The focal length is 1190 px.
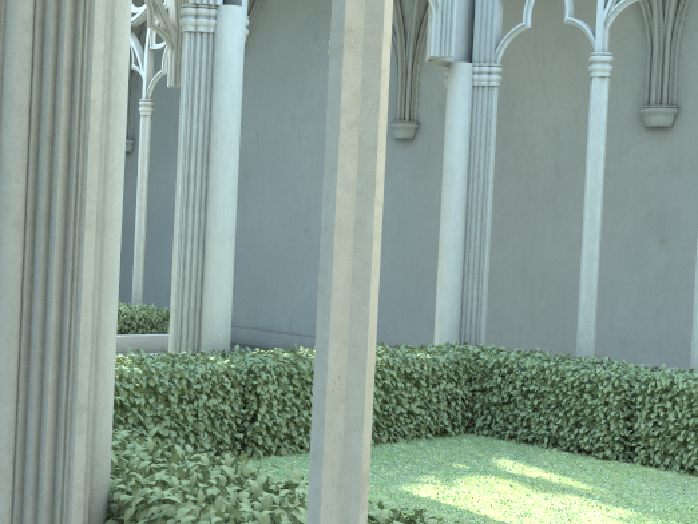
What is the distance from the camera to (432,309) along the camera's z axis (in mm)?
19485

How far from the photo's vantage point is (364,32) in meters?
3.29

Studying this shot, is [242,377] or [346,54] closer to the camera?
[346,54]

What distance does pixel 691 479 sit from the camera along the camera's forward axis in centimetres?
1047

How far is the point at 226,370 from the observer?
32.4 ft

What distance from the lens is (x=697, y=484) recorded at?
10.2m

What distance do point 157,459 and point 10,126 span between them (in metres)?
1.85

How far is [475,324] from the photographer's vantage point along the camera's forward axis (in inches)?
535

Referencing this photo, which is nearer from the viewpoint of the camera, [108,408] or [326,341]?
[326,341]

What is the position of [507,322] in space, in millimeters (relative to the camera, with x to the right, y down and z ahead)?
(2414, 934, 18460)

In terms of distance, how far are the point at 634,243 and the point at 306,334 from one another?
6702 mm

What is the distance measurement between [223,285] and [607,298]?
810 centimetres

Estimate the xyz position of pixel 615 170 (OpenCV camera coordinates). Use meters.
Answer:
(3.77, -1.30, 17.25)

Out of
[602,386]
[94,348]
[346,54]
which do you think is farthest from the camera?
[602,386]

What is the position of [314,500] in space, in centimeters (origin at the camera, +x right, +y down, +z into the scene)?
(-10, 67, 331)

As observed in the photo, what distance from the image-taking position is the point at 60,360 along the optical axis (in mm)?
4290

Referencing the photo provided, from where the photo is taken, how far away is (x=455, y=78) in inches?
533

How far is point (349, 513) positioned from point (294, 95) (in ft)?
62.2

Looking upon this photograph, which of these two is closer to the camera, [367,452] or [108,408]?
[367,452]

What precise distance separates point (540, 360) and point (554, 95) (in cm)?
707

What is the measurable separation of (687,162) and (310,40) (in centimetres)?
780

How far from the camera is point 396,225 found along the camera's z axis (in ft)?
65.8

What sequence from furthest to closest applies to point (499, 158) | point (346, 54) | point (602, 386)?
point (499, 158), point (602, 386), point (346, 54)
